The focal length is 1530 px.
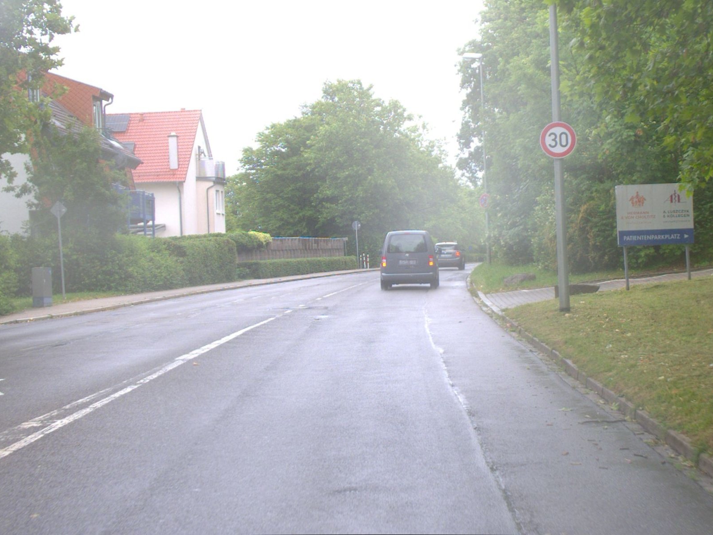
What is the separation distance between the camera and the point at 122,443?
11665mm

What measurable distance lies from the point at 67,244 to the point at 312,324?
25.9 m

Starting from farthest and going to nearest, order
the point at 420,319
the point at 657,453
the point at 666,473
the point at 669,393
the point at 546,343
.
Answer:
the point at 420,319 → the point at 546,343 → the point at 669,393 → the point at 657,453 → the point at 666,473

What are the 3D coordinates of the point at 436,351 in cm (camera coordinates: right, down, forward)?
(106, 111, 2032)

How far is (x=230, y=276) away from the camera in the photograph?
217 ft

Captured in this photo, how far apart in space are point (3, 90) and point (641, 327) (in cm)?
1682

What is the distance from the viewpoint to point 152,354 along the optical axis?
69.4 feet

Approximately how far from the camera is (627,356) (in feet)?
53.5

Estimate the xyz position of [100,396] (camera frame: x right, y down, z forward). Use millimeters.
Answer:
(-2566, 1285, 15360)

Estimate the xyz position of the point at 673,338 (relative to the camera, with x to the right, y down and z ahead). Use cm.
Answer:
(390, 87, 1875)

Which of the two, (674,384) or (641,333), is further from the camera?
(641,333)

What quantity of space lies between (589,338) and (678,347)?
2664 mm

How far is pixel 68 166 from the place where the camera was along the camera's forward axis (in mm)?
53073

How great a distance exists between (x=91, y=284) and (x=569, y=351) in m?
35.3

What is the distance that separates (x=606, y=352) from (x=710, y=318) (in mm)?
4346

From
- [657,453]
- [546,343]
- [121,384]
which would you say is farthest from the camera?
[546,343]

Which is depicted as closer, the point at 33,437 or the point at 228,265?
the point at 33,437

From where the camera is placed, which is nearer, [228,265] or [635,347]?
[635,347]

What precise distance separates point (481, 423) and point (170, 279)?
44.1 meters

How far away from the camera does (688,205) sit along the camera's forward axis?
30.2 m

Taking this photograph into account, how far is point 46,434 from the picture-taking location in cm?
1226

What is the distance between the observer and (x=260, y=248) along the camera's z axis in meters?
75.5

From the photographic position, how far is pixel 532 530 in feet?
26.4
